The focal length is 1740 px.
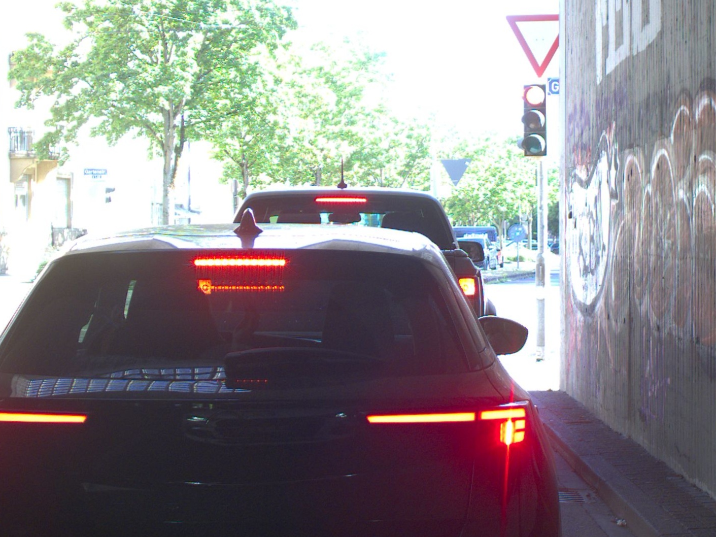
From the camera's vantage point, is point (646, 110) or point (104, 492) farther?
point (646, 110)

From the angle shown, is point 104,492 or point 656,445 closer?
point 104,492

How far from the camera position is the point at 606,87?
13.8 metres

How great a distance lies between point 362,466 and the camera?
4.31m

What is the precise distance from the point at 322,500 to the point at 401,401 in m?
0.33

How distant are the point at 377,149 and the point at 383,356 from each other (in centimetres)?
7379

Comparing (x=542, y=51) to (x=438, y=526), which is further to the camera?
(x=542, y=51)

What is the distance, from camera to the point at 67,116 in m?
65.9

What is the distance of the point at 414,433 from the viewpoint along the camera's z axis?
430cm

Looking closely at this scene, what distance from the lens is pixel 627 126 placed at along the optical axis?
1272 cm

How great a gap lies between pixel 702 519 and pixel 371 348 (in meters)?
4.77

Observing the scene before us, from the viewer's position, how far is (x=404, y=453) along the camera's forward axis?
4.28 metres

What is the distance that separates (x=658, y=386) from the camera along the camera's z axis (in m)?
11.3

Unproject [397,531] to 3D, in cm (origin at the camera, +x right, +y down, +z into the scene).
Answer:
(10, 64, 424)

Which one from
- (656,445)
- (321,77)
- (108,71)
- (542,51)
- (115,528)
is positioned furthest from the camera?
(321,77)

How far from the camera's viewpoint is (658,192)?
1131 cm

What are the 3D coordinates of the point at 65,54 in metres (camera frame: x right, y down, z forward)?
(-9.41, -6.84, 56.18)

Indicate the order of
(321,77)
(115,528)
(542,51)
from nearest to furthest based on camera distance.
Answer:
1. (115,528)
2. (542,51)
3. (321,77)

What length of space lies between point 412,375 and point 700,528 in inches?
175

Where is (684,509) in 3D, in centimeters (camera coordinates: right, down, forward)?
(171, 125, 907)

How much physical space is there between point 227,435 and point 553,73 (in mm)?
15718

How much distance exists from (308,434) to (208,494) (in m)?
0.28

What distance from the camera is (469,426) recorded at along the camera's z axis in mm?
4350
